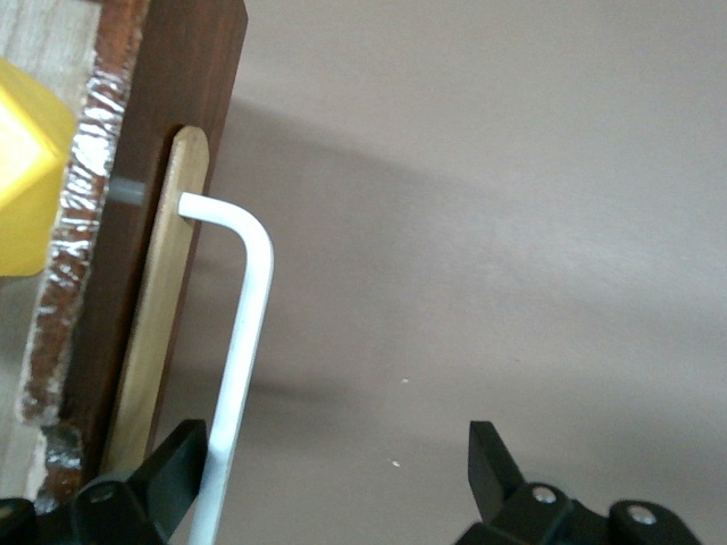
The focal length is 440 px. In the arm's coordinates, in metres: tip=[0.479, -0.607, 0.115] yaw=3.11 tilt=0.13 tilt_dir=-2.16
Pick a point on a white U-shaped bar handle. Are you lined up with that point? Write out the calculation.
White U-shaped bar handle: pixel (195, 207)
Spot straight below the gripper: (338, 377)
Error right in the picture ≈ -0.045 m
Error up in the picture ≈ 0.085 m
Picture right, in the arm's axes = (cos(yaw), sin(yaw)) = (cos(3.11), sin(3.11)) = (-1.000, 0.032)
Picture up, in the arm's axes = (-sin(yaw), cos(yaw)) = (-0.032, -1.000)
Move = error right * picture right + error up * picture up = -0.045 * (-1.000, 0.032) + 0.085 * (-0.032, -1.000) = (0.042, -0.086) m
Target = tip + move = (0.479, -0.607) + (0.042, -0.086) = (0.521, -0.693) m
Distance to move = sqrt(0.042^2 + (-0.086)^2) = 0.096 m
Lined up (within 0.02 m)? 0.096 >= 0.02, so no
